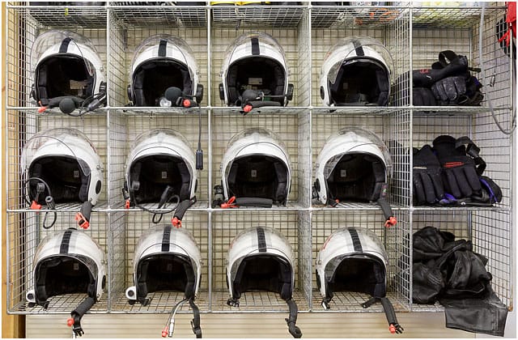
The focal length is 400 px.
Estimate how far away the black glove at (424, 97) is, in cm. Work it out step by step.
Edges: (412, 101), (436, 101)
True size ≈ 15.0 cm
Apparent size = 436 - 412 = 24 px
Distance from the camera = focal length * true size / apparent size = 400 * 15.0 / 24 = 250.0 cm
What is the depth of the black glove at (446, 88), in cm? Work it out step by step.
Edges: (430, 89), (466, 89)
True size ≈ 22.4 cm
Apparent size = 466 - 430 = 36 px
Distance from the camera = focal length * true size / apparent size = 400 * 22.4 / 36 = 248.9 cm
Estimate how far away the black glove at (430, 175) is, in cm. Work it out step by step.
Edges: (427, 144), (428, 205)
True size ≈ 38.5 cm
Apparent size = sqrt((428 - 427)^2 + (205 - 144)^2) = 61 px
Distance from the camera = focal length * true size / apparent size = 400 * 38.5 / 61 = 252.5 cm
